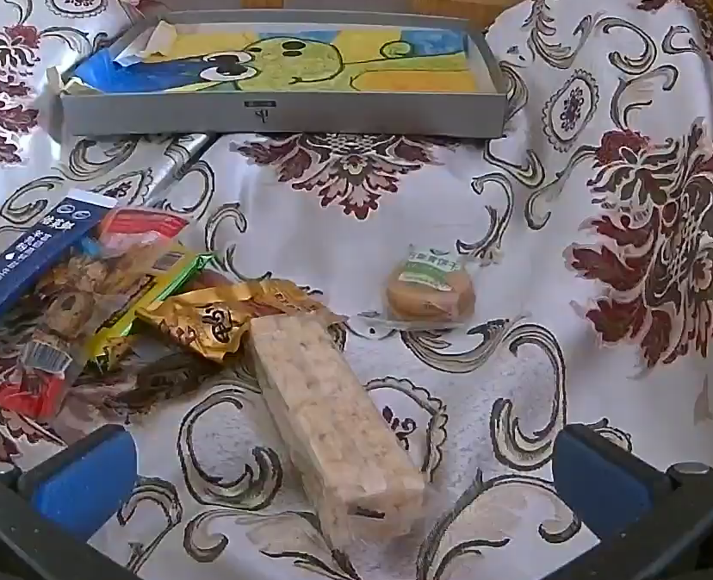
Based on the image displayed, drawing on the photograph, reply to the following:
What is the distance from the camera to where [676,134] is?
0.370 m

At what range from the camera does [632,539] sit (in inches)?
2.70

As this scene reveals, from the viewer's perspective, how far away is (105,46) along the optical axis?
23.34 inches

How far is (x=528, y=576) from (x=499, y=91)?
15.27 inches

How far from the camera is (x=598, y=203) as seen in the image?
14.22 inches

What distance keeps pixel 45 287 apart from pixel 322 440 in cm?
21.3

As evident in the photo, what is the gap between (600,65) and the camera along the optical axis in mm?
441

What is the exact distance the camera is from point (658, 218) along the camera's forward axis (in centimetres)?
35.0

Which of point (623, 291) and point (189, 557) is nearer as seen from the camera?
point (189, 557)

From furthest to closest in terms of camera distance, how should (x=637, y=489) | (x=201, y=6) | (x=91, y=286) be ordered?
(x=201, y=6)
(x=91, y=286)
(x=637, y=489)

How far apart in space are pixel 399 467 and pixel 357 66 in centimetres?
46.7

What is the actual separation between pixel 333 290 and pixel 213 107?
0.585 ft

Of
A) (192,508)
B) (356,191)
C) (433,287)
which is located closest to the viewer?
(192,508)

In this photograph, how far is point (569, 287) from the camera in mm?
325

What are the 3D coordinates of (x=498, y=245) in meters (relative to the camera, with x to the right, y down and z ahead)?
(0.094, -0.029, 0.420)

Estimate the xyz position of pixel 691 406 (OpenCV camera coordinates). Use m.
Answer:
(0.150, 0.052, 0.257)

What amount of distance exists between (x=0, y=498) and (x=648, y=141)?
40.7 cm

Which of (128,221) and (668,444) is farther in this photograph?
(128,221)

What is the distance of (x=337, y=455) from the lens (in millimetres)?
232

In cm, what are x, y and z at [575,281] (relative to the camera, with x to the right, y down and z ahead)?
(11.6, -0.4, 32.7)

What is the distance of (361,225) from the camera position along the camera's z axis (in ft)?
1.382

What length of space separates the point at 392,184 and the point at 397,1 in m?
0.340

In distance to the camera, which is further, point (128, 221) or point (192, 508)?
point (128, 221)
